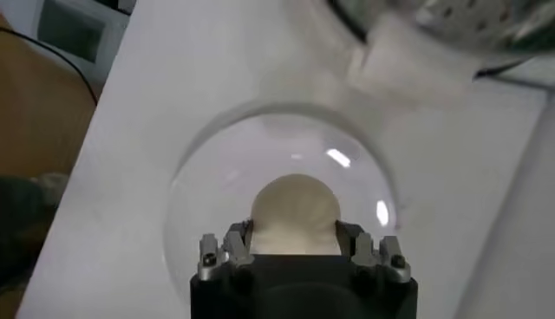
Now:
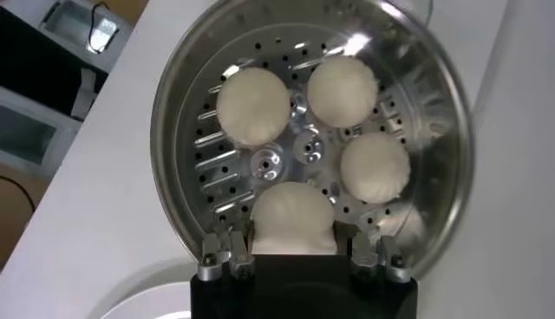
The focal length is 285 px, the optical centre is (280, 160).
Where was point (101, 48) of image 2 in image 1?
out of view
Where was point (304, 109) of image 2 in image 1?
out of view
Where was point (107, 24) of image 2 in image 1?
out of view
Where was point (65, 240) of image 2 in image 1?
[154, 76]
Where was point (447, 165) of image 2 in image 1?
out of view
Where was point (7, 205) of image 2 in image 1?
[66, 114]
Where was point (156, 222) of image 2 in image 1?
[246, 60]
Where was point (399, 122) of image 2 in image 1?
out of view
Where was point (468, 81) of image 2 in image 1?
out of view
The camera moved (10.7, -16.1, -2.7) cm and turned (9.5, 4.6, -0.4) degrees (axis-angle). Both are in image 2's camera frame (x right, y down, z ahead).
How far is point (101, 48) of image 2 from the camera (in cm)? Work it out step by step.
Match in image 1: out of view, so can't triangulate
Depth by eye ≈ 92.1 cm
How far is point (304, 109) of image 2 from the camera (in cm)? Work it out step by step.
Match in image 1: out of view, so can't triangulate
Depth by eye ≈ 31.8 cm
